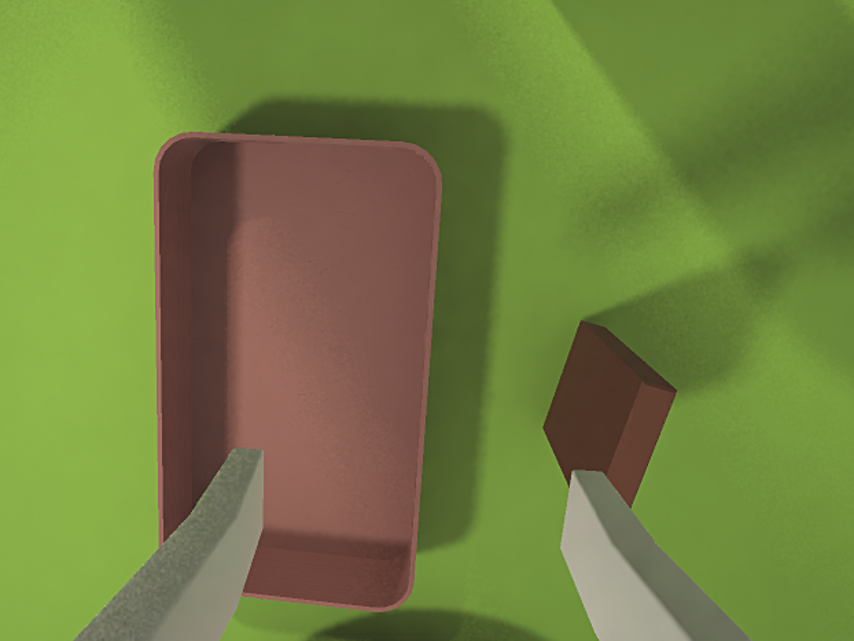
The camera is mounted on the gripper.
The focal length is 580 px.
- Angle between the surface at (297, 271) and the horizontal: 0 deg
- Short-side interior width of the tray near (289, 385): 10.0 cm
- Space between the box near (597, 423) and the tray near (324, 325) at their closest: 4.9 cm
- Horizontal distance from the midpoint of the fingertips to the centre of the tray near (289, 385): 4.9 cm
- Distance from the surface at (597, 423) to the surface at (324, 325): 11.1 cm
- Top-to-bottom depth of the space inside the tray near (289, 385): 2.9 cm
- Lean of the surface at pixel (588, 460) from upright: 0 deg
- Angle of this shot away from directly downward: 15 deg
